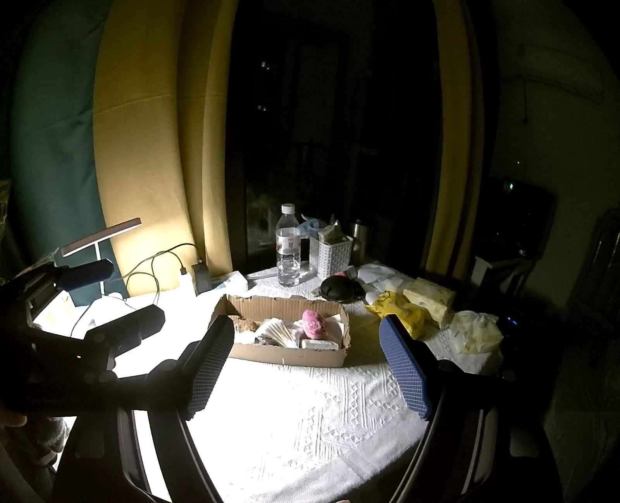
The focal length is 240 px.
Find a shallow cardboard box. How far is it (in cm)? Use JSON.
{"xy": [255, 308], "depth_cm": 50.2}
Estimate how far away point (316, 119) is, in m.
0.653
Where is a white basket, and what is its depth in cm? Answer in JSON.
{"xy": [328, 259], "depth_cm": 66.0}
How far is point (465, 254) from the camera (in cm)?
89.6
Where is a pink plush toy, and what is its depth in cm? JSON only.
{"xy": [313, 320], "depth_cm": 43.9}
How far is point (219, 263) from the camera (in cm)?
60.8
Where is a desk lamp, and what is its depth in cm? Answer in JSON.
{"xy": [121, 228], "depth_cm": 28.9}
